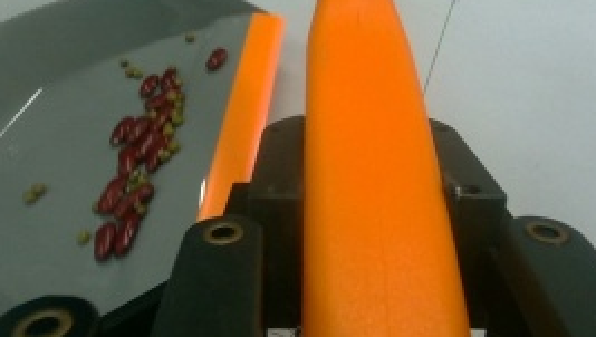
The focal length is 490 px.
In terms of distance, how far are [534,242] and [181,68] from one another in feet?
0.740

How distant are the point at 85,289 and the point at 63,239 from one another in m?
0.029

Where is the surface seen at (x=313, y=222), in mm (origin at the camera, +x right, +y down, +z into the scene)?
(3, 8, 77)

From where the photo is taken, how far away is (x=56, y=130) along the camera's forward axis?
250mm

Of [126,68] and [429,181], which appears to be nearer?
[429,181]

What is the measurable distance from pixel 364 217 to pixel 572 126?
0.183 m

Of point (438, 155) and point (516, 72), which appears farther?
point (516, 72)

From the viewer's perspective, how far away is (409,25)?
278 millimetres

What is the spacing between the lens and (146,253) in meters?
0.198

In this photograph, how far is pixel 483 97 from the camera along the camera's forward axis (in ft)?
0.766

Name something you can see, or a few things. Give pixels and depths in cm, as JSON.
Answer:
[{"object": "brush handle", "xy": [373, 139], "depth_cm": 8.4}, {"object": "dustpan", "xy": [7, 164], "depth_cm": 24.0}]

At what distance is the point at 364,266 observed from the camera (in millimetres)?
71

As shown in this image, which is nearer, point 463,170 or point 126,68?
point 463,170

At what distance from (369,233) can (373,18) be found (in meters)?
0.050

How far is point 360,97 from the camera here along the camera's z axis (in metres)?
0.089

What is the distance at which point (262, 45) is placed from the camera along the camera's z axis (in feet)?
0.754

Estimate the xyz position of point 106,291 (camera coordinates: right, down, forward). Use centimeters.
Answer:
(-7.3, 4.7, 19.2)

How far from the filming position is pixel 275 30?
238 millimetres
